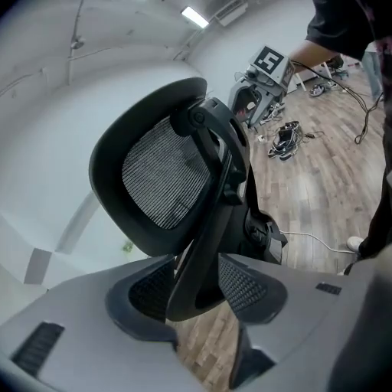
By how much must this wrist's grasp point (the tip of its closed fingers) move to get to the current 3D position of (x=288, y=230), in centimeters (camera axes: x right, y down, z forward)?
(83.2, 25.7, 74.7)

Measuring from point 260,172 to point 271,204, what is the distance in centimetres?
58.6

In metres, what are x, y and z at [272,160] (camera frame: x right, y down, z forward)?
(1.122, -0.526, 1.483)

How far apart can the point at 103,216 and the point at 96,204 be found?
0.564 ft

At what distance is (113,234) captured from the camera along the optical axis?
46.56 inches

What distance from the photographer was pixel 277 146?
4.757ft

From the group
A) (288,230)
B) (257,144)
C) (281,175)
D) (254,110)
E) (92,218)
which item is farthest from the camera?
(257,144)

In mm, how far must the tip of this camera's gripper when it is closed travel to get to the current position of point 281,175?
1577

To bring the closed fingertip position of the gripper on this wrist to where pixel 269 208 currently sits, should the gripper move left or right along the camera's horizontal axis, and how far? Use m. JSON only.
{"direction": "right", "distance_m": 0.795}

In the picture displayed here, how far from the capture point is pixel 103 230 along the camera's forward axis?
3.664ft

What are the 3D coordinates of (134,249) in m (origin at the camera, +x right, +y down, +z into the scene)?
(-0.772, 0.677, 1.295)

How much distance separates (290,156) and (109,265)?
8.757 ft

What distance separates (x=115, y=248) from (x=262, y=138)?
301.9 cm

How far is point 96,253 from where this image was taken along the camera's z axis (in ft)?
3.306

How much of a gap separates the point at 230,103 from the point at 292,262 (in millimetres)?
1112

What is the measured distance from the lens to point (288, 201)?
0.996m

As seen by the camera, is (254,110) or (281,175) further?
(281,175)

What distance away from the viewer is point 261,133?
2092mm

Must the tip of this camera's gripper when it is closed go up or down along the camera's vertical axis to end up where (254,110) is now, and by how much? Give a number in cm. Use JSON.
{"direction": "up", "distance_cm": 25.7}

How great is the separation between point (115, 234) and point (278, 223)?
1799mm

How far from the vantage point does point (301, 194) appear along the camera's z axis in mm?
927

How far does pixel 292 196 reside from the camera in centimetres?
99.8

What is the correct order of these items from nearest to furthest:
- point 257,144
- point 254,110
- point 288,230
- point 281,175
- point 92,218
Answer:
point 254,110 → point 288,230 → point 92,218 → point 281,175 → point 257,144

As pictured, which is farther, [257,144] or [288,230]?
[257,144]

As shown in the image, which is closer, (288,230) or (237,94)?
(237,94)

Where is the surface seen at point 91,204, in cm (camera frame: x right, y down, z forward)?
(-121.7, 9.4, 107.8)

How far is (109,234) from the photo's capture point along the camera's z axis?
3.782ft
